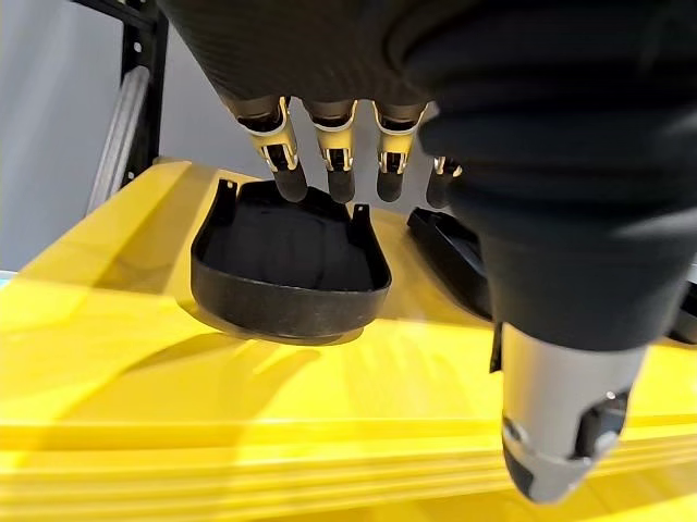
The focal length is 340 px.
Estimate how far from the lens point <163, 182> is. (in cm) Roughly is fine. ~40 cm
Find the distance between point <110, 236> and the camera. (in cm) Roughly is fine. ~26 cm
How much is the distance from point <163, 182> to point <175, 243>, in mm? ~165 mm
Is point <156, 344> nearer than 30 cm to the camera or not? yes
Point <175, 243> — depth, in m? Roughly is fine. ~0.28 m
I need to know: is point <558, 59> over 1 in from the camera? yes
